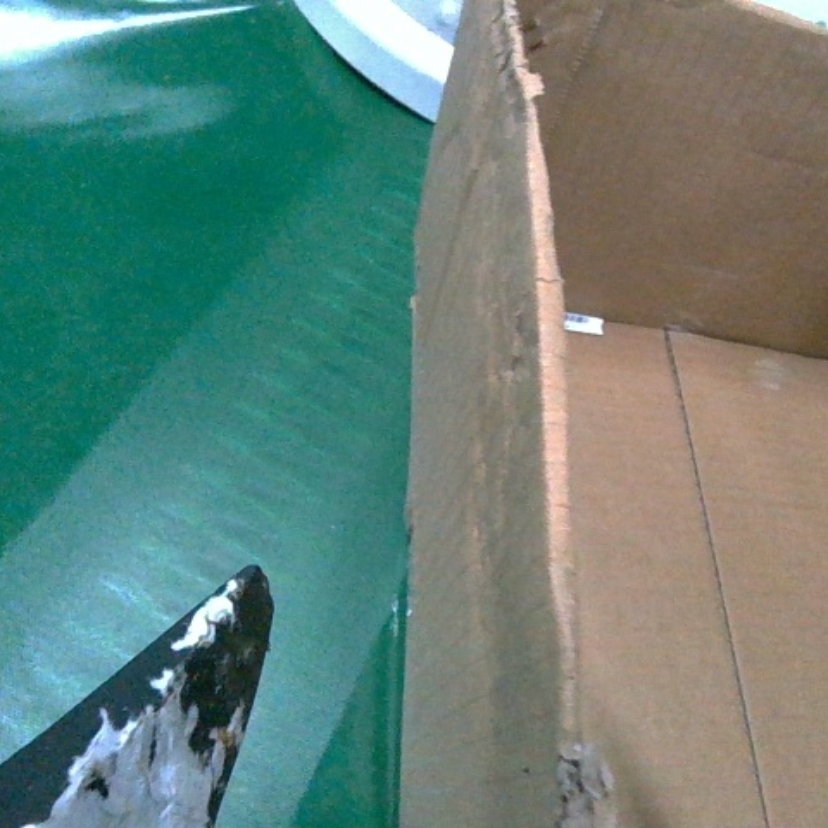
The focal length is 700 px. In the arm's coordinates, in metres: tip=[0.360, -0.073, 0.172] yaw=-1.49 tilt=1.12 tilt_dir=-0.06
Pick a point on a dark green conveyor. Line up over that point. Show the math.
Dark green conveyor: pixel (145, 345)
Where the gripper would land: (522, 628)
Error right in the image ≈ -0.132 m
Error up in the image ≈ 0.190 m
Image right, in the arm's axes = (cos(yaw), sin(yaw)) = (cos(-1.49), sin(-1.49)) = (0.081, -0.997)
Image up, in the arm's axes = (-sin(yaw), cos(yaw)) = (0.997, 0.081)
Move = error right × image right + error up × image up = -0.132 × (0.081, -0.997) + 0.190 × (0.997, 0.081) = (0.179, 0.147) m
Target = tip + move = (0.360, -0.073) + (0.179, 0.147) = (0.539, 0.074) m
Length of the move = √(0.179² + 0.147²) = 0.232 m
Lined up already (within 0.02 m)? 0.232 ≥ 0.02, so no
